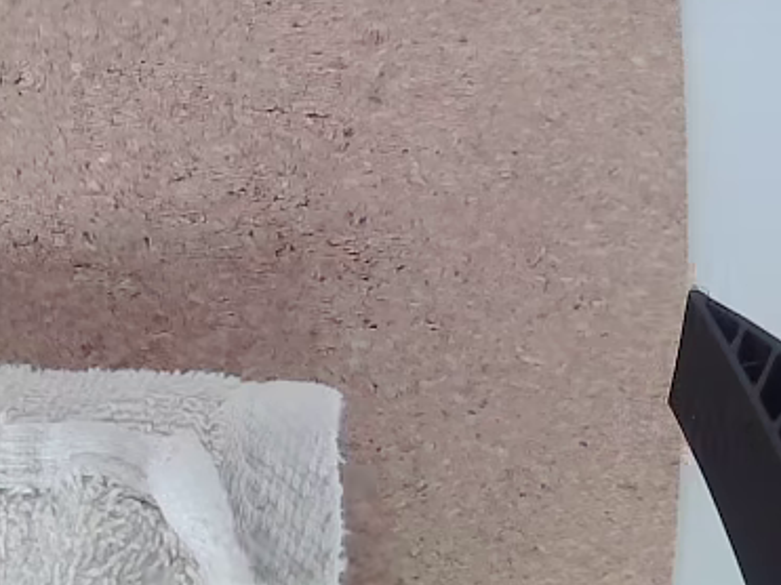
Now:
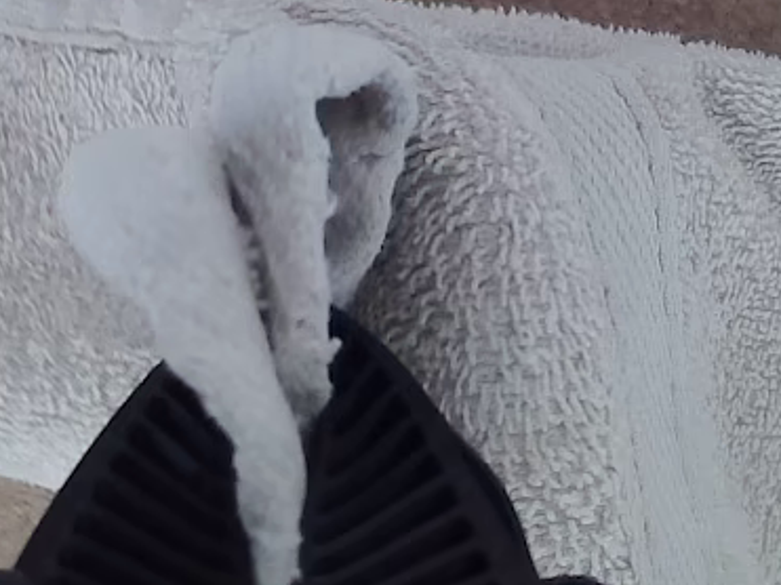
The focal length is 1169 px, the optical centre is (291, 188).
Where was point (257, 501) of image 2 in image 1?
out of view
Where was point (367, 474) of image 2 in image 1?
out of view
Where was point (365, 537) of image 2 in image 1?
out of view
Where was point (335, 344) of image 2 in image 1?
out of view
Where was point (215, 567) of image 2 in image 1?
out of view
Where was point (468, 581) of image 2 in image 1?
out of view
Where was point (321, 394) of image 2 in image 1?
out of view
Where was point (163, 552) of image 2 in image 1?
out of view
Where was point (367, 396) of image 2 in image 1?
out of view
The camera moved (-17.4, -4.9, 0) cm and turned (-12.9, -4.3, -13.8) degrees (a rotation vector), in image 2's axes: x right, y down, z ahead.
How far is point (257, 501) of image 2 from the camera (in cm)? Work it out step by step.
In image 1: out of view, so can't triangulate
Estimated depth ≈ 12.1 cm
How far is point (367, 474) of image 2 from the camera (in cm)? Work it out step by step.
In image 1: out of view, so can't triangulate
Estimated depth ≈ 11.9 cm
